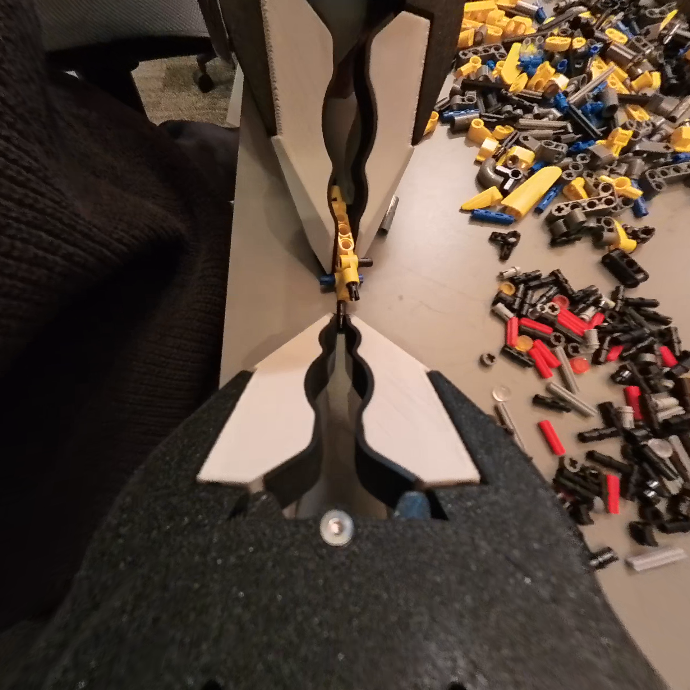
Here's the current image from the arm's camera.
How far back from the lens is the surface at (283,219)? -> 17 centimetres.
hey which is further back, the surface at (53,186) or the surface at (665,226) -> The surface at (665,226).
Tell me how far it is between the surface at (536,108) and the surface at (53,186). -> 26 centimetres.
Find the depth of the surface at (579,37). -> 19 centimetres.
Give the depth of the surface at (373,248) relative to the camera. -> 17 centimetres.
